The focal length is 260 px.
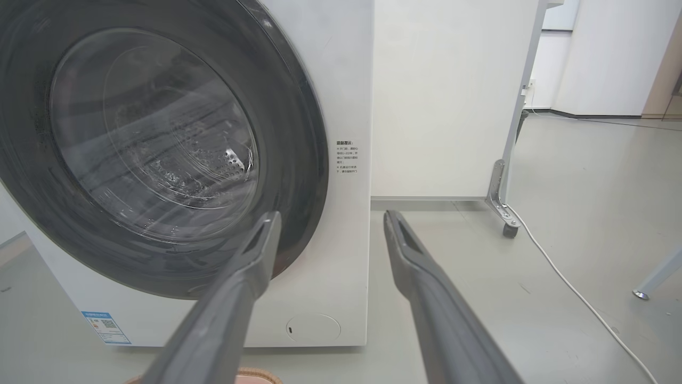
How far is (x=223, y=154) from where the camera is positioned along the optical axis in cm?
40.0

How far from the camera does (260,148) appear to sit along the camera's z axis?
1.089 ft

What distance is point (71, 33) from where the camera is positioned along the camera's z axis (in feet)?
0.922

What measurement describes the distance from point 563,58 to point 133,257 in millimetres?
3449

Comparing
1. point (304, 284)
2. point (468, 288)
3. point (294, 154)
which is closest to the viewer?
point (294, 154)

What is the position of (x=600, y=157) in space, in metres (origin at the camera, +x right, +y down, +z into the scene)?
(1.488, -0.185, 1.443)

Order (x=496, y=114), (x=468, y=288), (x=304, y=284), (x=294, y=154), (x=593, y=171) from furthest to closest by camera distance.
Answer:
(x=593, y=171) > (x=496, y=114) > (x=468, y=288) > (x=304, y=284) > (x=294, y=154)

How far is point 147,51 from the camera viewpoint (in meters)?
0.311

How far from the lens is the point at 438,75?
84.3 cm

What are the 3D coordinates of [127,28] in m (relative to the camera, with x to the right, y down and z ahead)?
(-0.237, -0.181, 0.281)

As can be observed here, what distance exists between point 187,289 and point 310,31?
1.343ft

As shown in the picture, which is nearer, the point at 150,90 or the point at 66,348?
the point at 150,90

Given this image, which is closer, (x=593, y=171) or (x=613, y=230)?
(x=613, y=230)

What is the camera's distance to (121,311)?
1.598 ft

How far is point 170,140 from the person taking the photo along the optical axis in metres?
0.390

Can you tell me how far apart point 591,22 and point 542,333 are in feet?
9.620

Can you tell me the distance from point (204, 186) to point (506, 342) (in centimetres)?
66.3

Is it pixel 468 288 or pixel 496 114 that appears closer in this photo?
pixel 468 288

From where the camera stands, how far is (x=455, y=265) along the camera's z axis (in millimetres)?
762

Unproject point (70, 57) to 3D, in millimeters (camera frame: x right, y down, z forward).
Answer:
(-325, -160, 298)

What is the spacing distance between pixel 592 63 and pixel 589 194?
77.61 inches

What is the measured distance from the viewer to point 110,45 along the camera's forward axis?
0.985 feet

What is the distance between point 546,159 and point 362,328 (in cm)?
153.2
